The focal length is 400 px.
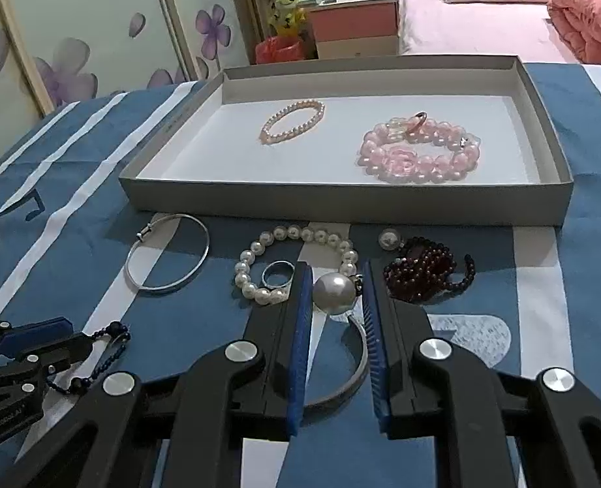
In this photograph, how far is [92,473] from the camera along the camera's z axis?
0.051 m

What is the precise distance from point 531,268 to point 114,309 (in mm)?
262

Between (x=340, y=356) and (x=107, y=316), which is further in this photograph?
(x=107, y=316)

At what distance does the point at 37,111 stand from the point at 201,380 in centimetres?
111.0

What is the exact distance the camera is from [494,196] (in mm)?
210

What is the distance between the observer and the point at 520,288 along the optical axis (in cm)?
19.7

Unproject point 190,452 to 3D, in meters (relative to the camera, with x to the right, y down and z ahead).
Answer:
(-0.018, 0.034, 0.057)

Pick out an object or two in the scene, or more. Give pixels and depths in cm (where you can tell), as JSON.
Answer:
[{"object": "grey tray", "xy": [345, 199], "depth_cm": 24.3}, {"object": "large pearl", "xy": [333, 293], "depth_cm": 12.2}, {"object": "white pearl bracelet", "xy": [260, 295]}, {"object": "small peach pearl bracelet", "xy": [292, 121]}, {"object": "pink bead bracelet", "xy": [420, 149]}, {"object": "nightstand", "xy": [352, 23], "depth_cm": 176.6}]

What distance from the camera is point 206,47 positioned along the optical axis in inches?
66.74

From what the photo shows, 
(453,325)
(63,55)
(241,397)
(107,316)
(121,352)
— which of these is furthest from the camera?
(63,55)

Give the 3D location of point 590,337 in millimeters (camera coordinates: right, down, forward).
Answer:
(144, 55, 164)

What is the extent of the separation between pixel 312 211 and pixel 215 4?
191.5 cm

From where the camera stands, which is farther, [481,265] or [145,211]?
[145,211]

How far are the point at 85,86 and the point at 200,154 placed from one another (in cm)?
100.5

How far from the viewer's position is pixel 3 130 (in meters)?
0.773

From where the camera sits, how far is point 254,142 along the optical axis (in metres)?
0.358

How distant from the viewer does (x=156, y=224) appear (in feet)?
1.000

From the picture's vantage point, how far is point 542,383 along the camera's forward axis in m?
0.063
